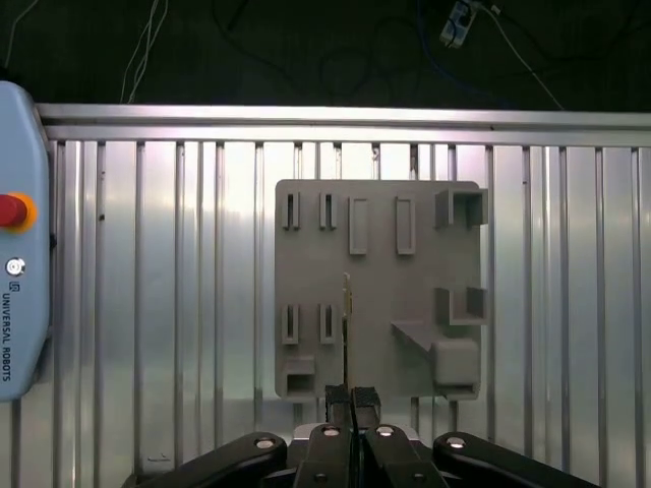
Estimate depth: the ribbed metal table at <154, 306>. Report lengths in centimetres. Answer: 40.3
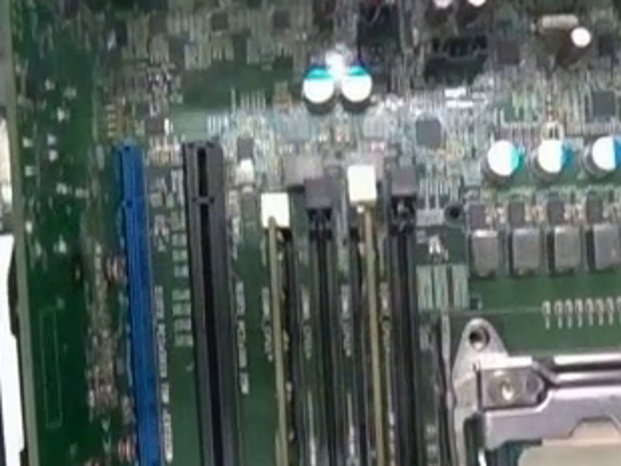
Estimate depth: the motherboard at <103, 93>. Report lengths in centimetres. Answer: 18.8
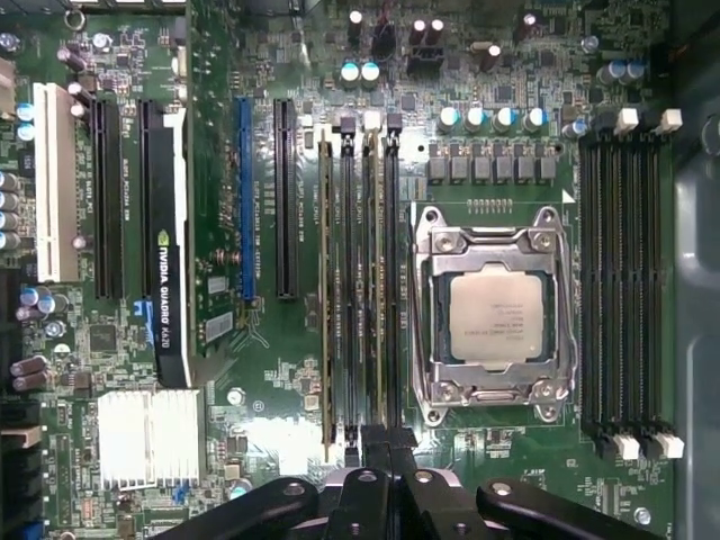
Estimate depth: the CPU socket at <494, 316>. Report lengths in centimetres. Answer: 20.5
